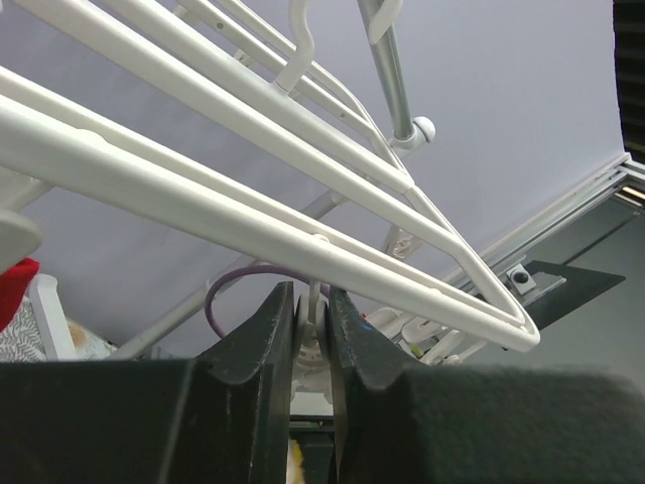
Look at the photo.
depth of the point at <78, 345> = 581mm.
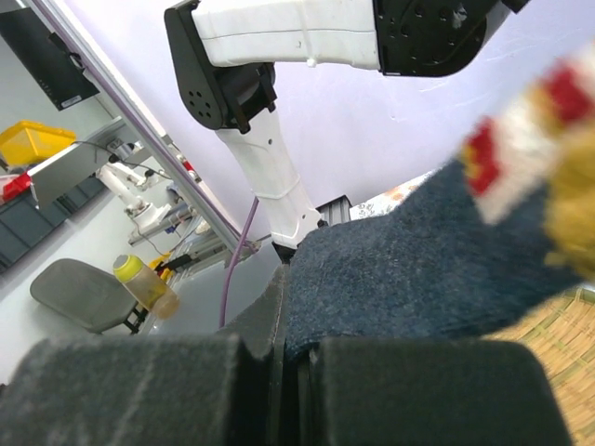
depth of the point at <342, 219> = 796mm.
